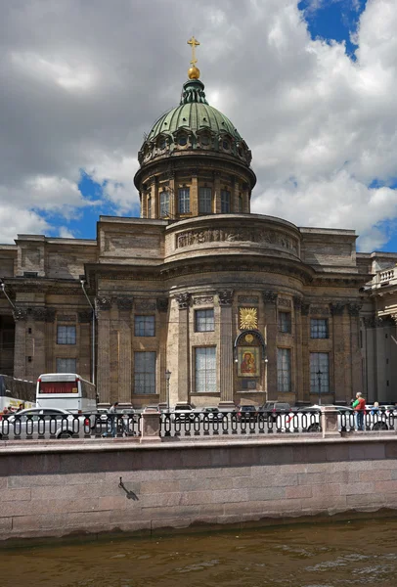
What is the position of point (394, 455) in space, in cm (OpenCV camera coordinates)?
(651, 537, 2106)

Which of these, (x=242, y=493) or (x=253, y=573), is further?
(x=242, y=493)

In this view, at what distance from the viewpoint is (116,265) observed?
43.3m

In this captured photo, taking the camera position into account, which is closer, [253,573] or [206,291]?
[253,573]

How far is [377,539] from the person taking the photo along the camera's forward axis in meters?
18.1

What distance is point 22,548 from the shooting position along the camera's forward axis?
17.3 m

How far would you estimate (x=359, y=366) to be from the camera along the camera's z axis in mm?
47188

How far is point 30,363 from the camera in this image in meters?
47.1

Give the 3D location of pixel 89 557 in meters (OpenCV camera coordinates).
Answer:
(-2.86, 6.90, 16.62)

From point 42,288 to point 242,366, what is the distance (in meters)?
17.1

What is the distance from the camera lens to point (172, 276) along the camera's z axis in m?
43.1

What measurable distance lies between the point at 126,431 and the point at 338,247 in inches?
1273

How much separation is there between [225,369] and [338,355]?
11.0 metres

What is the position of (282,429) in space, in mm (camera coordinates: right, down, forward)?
(2763, 4507, 20969)

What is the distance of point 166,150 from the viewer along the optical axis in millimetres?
55000

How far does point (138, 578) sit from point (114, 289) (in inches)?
1177

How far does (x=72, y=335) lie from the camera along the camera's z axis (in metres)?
48.8

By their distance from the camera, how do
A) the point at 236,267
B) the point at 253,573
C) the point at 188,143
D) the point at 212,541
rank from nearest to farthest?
the point at 253,573, the point at 212,541, the point at 236,267, the point at 188,143

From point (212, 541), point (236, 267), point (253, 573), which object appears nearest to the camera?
point (253, 573)

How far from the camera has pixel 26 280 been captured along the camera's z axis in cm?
4719

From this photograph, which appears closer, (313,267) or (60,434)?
(60,434)

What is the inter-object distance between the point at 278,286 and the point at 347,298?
819 centimetres

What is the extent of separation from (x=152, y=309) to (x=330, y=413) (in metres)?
24.7
